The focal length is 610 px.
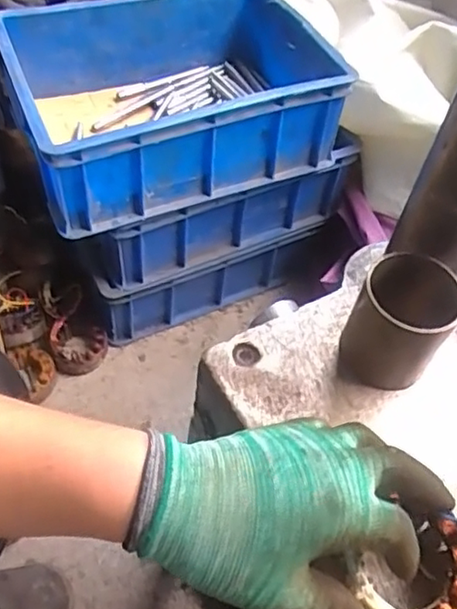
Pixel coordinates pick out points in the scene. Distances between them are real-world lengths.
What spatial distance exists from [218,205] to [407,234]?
1.331 feet

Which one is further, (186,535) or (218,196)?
(218,196)

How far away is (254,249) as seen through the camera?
0.964 metres

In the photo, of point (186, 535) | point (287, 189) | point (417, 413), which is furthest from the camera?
point (287, 189)

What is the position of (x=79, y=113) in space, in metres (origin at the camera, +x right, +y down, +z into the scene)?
(-0.223, -0.286, 0.892)

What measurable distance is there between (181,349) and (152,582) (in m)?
0.354

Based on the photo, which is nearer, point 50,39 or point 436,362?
point 436,362

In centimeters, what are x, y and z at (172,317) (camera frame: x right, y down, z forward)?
(-9.2, 2.0, 99.3)

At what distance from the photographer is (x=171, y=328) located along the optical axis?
3.328ft

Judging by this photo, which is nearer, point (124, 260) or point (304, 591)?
point (304, 591)

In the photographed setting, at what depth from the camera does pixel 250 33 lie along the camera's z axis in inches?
34.19

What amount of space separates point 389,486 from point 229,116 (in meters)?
0.483

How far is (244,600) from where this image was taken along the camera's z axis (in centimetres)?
31.7

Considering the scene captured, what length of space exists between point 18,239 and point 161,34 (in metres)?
0.366

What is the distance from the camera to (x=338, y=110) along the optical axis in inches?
30.33

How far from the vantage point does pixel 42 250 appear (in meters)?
0.895

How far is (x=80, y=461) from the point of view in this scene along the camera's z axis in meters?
0.322

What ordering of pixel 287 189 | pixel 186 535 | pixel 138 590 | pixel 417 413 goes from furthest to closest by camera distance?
pixel 287 189
pixel 138 590
pixel 417 413
pixel 186 535

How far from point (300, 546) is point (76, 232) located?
1.704 feet

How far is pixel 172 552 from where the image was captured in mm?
314

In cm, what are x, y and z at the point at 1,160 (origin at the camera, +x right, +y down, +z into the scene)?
(-39.2, -24.9, 103.7)

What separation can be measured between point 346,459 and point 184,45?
722mm

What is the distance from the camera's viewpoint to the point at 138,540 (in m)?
0.315
